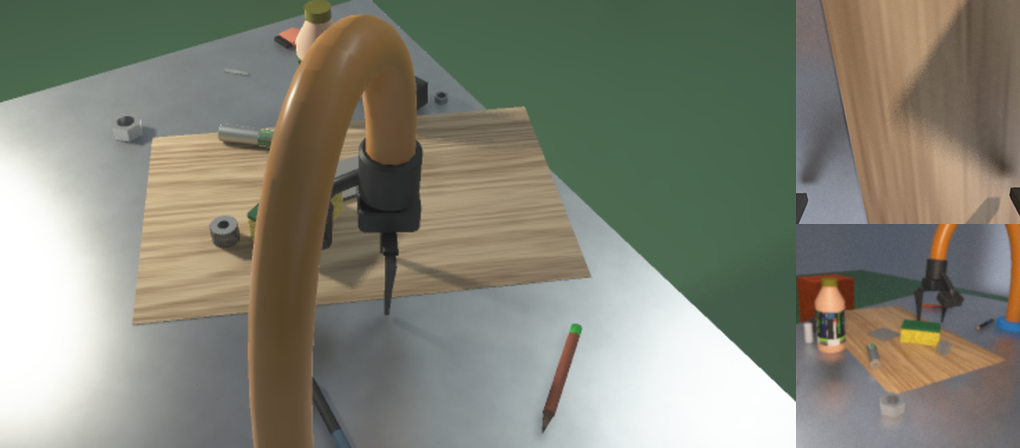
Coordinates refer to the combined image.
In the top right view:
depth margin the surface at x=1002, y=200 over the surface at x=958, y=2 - 0.029 m
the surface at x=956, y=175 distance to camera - 0.097 m
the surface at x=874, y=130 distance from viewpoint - 0.088 m
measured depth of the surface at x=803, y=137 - 0.089 m
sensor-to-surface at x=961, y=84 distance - 0.083 m
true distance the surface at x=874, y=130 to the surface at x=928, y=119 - 0.019 m
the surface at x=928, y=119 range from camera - 0.088 m
